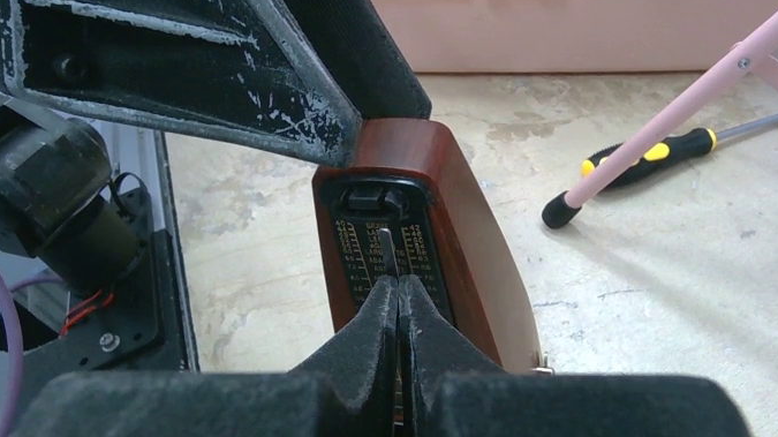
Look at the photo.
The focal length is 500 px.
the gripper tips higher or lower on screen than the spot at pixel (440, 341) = higher
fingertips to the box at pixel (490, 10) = 37 cm
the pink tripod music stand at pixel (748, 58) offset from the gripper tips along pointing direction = 13 cm
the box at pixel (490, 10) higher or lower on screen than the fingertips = higher
